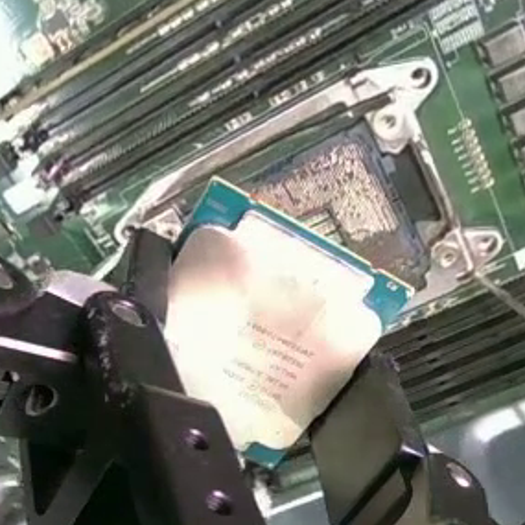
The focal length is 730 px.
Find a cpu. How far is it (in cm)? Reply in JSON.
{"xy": [273, 341], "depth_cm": 14.3}
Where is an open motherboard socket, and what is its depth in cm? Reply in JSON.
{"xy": [356, 185], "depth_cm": 21.2}
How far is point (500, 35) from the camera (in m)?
0.186
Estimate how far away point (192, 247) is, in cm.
13.4
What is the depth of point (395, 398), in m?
0.137
